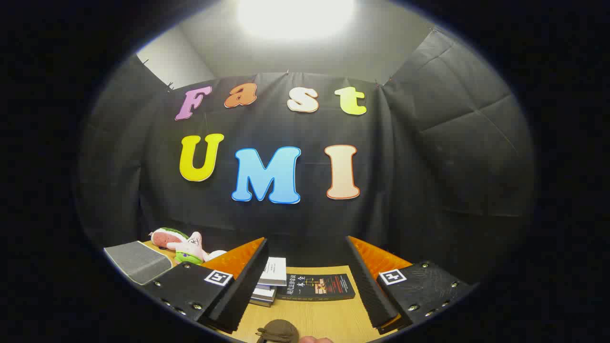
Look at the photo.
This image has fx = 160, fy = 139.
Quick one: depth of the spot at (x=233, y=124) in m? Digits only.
0.806

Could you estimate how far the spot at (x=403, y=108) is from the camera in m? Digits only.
0.727

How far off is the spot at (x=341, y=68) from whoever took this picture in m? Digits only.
0.959

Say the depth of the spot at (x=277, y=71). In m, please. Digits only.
0.921

